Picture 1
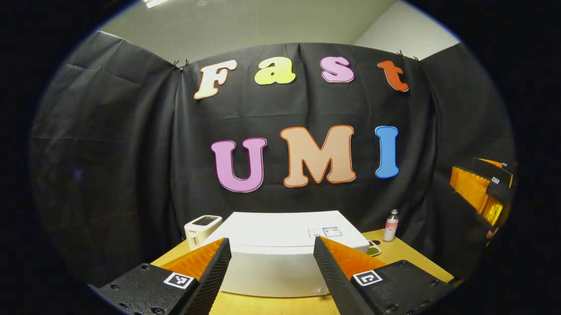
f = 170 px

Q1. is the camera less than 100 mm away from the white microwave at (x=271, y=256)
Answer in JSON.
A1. {"value": false}

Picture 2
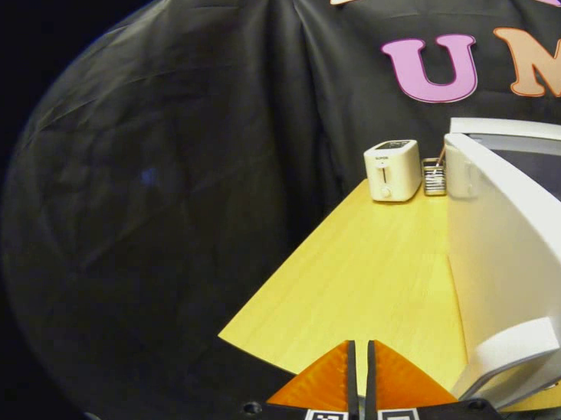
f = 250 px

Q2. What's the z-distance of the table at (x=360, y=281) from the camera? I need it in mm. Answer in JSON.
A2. {"value_mm": 402}

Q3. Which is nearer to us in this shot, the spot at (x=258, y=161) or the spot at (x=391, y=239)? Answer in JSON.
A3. {"value": "spot at (x=391, y=239)"}

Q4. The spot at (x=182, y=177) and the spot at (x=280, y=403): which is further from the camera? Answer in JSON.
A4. {"value": "spot at (x=182, y=177)"}

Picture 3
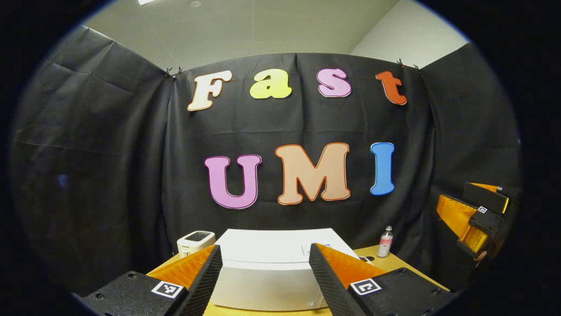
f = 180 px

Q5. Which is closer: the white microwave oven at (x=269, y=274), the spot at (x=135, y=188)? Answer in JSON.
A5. {"value": "white microwave oven at (x=269, y=274)"}

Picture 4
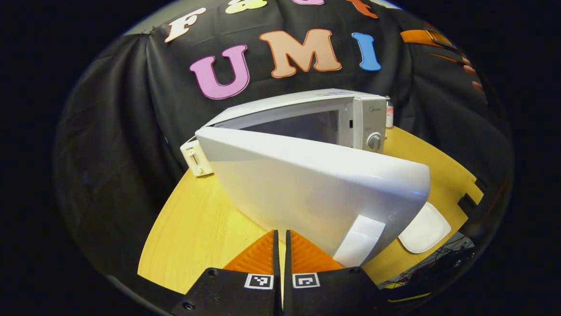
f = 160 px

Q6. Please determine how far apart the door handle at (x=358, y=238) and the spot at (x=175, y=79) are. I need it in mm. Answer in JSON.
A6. {"value_mm": 918}

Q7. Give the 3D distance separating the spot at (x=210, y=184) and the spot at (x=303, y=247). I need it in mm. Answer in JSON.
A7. {"value_mm": 483}

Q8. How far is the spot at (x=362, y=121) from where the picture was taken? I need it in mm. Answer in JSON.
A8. {"value_mm": 276}

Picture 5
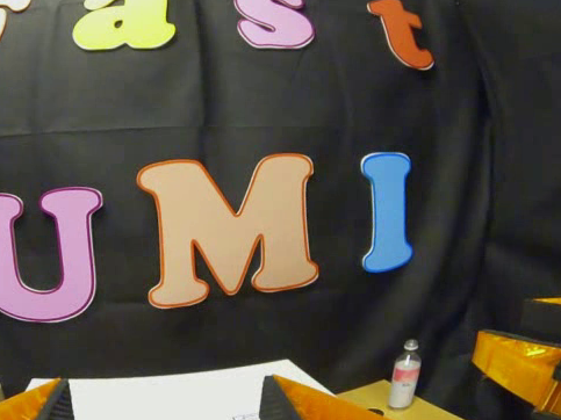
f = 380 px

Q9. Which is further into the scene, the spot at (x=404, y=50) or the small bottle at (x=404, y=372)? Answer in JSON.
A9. {"value": "spot at (x=404, y=50)"}

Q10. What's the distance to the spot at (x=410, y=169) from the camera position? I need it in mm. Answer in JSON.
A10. {"value_mm": 840}

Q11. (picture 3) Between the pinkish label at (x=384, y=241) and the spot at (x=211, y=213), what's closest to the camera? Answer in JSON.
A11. {"value": "pinkish label at (x=384, y=241)"}

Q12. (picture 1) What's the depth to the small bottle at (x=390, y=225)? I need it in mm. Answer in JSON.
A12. {"value_mm": 543}

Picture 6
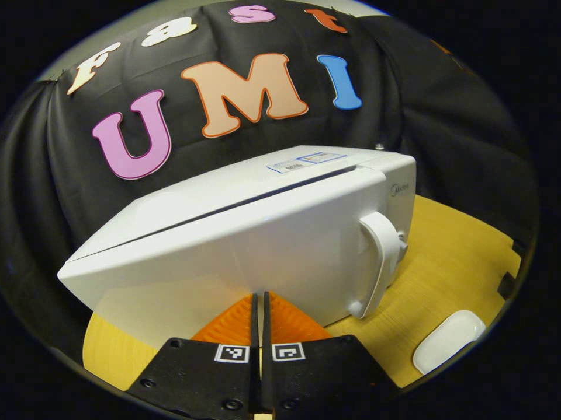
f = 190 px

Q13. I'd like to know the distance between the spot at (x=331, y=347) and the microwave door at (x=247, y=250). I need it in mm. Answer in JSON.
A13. {"value_mm": 83}

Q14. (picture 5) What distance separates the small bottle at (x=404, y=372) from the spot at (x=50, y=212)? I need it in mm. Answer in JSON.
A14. {"value_mm": 772}

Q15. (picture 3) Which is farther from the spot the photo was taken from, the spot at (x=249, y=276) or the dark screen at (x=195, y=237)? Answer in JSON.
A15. {"value": "dark screen at (x=195, y=237)"}

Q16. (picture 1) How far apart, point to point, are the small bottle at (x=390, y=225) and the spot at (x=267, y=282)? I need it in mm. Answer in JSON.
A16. {"value_mm": 582}

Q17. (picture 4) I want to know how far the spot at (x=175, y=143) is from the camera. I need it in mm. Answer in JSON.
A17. {"value_mm": 710}

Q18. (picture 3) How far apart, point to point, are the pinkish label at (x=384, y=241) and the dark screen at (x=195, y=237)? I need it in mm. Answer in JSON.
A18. {"value_mm": 828}

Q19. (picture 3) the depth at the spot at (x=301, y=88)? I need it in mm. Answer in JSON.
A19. {"value_mm": 844}

